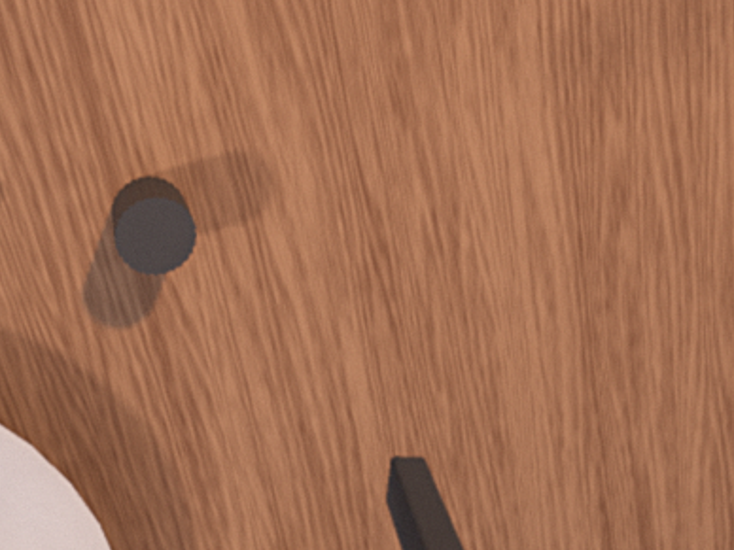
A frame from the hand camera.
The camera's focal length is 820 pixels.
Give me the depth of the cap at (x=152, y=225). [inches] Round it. 10 inches
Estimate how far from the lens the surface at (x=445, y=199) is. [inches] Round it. 12 inches
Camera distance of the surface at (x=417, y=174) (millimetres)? 294 millimetres
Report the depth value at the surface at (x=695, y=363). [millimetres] 367 millimetres
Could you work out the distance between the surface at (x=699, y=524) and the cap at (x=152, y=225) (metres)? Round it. 0.29 metres
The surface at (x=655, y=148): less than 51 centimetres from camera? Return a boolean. true
